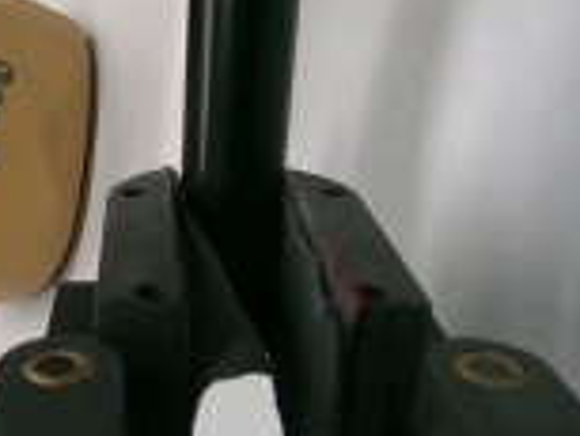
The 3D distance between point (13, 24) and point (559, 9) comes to 13 cm.
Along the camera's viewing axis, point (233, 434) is 15 cm out.
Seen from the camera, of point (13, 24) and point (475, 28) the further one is point (13, 24).
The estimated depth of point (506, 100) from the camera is 11 cm.
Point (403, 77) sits 13 cm from the camera.
